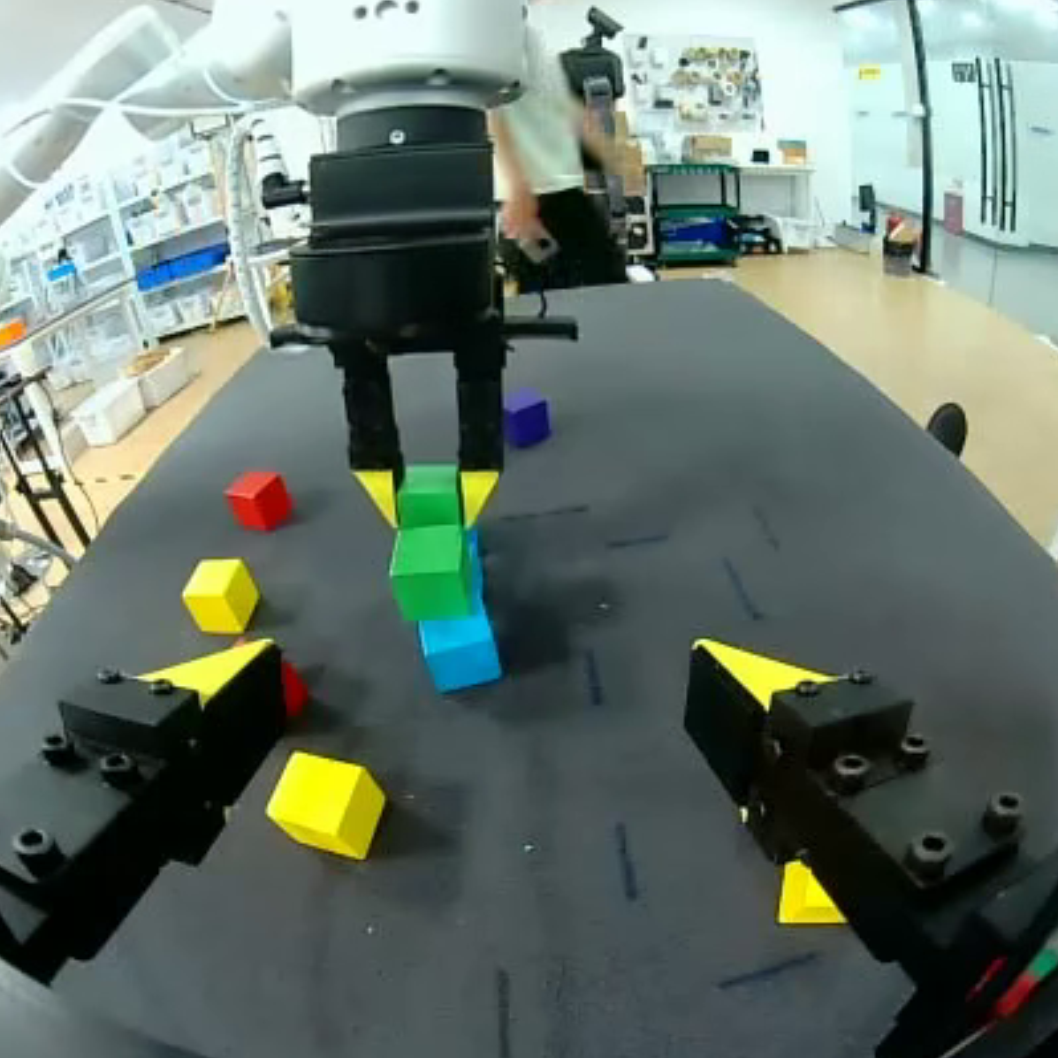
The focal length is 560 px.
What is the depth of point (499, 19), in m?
0.159
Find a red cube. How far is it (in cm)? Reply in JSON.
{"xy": [261, 505], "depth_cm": 35.0}
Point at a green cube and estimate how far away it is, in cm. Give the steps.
Position in the image: (430, 558)
Edges: (430, 526), (430, 619)
Size in pixels = 619 - 526 = 93 px
Actual size: about 4.0 cm
Depth = focal length * actual size / size in pixels = 560 * 4.0 / 93 = 24.1 cm
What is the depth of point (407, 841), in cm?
17.3
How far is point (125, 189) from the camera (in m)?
3.418
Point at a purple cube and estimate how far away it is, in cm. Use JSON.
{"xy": [526, 407], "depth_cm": 40.1}
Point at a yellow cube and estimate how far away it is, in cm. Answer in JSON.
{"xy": [324, 804], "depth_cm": 16.0}
